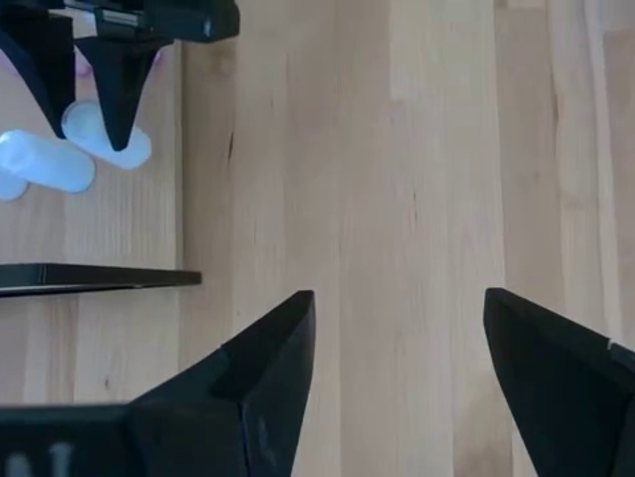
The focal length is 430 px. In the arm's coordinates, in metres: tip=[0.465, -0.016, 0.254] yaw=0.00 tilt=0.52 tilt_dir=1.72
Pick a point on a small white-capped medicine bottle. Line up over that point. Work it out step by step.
Small white-capped medicine bottle: at (82, 123)
Where the gripper would land: (400, 303)
Error right in the picture ≈ -0.200 m
Error up in the picture ≈ 0.111 m
Picture right, in the arm's axes = (cos(yaw), sin(yaw)) = (cos(0.00), sin(0.00)) = (1.000, 0.000)
Picture up, in the arm's axes = (-sin(yaw), cos(yaw)) = (0.000, 1.000)
Move = error right × picture right + error up × picture up = -0.200 × (1.000, 0.000) + 0.111 × (0.000, 1.000) = (-0.200, 0.111) m
Target = tip + move = (0.465, -0.016) + (-0.200, 0.111) = (0.265, 0.095) m
Distance to move = √((-0.200)² + 0.111²) = 0.229 m
Lined up before the move (within 0.02 m)? 0.229 ≥ 0.02, so no
